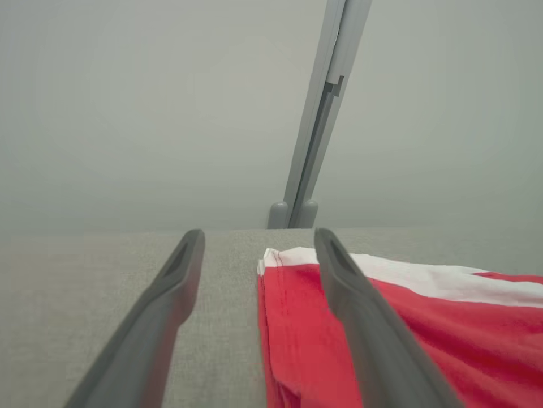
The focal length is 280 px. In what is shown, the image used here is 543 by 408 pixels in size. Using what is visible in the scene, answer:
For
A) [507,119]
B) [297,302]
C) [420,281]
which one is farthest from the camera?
[507,119]

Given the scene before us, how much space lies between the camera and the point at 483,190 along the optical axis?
2.416ft

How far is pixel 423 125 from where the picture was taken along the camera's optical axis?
59.3 centimetres

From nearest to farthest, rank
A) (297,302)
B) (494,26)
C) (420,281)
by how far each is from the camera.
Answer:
(297,302)
(420,281)
(494,26)

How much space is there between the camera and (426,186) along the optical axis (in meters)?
0.681

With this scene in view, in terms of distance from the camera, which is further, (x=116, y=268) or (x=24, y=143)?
(x=24, y=143)

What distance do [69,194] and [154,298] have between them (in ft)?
1.666

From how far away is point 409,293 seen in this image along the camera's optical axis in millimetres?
225

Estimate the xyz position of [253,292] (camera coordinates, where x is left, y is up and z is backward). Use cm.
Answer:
(1.5, -7.3, -22.4)

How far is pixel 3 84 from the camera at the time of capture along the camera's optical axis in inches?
14.16

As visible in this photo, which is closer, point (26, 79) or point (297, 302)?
point (297, 302)

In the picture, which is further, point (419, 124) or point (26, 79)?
point (419, 124)

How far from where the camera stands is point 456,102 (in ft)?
1.912

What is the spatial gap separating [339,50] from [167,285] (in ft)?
1.700

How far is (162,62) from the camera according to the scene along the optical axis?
16.14 inches

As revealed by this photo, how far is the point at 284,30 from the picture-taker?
17.22 inches

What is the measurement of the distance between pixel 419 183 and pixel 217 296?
61.9 centimetres

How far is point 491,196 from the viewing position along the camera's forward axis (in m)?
0.757

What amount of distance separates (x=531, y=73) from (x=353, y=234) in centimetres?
61.2

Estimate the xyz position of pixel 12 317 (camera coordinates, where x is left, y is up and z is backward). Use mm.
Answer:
(173, -76, -171)

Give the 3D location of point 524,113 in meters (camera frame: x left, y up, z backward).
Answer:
(-0.586, 0.210, -0.636)

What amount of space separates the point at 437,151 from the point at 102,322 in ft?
2.296

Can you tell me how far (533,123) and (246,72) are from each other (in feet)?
2.297
